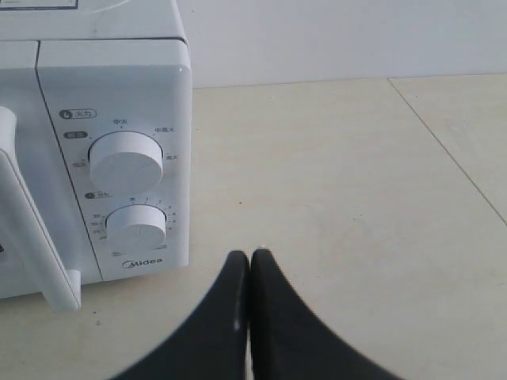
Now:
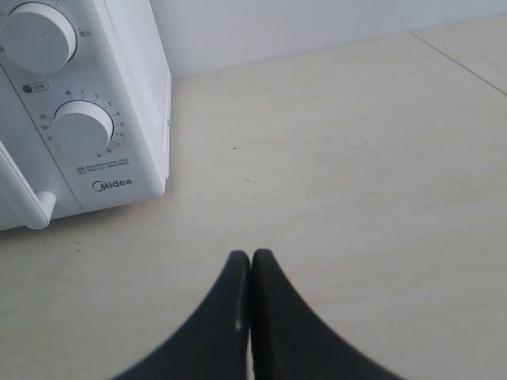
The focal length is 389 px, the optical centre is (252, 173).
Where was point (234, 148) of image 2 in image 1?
[239, 202]
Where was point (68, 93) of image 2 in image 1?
[132, 199]
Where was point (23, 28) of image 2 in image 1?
[119, 163]
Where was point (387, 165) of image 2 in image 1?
[381, 245]
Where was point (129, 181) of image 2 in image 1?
[160, 260]
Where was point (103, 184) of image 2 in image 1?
[133, 263]
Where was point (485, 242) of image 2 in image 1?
[460, 340]
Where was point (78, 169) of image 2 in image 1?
[114, 253]
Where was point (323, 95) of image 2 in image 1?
[317, 145]
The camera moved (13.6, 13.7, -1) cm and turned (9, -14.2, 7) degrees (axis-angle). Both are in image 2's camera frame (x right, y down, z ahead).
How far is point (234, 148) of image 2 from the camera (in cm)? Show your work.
Match in image 1: (239, 202)
Lens distortion: small
Without the rotation = (239, 202) rotated by (-9, 14.2, -7) degrees = (345, 262)
Disparity in y = 262 − 148 = 114 px
Pixels from centre = 262 − 173 = 89 px
Depth = (focal length × move down − pixels from centre × move ahead) / disparity = (389 × 13.7 − 89 × (-1)) / 114 = (5329.3 − (-89)) / 114 = 5418.3 / 114 = 47.5 cm
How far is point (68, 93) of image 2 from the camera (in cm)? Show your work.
Match in image 1: (132, 199)
Lens distortion: small
Without the rotation = (132, 199) rotated by (-9, 14.2, -7) degrees = (238, 268)
Disparity in y = 268 − 93 = 175 px
Pixels from centre = 268 − 173 = 95 px
Depth = (focal length × move down − pixels from centre × move ahead) / disparity = (389 × 13.7 − 95 × (-1)) / 175 = (5329.3 − (-95)) / 175 = 5424.3 / 175 = 31.0 cm
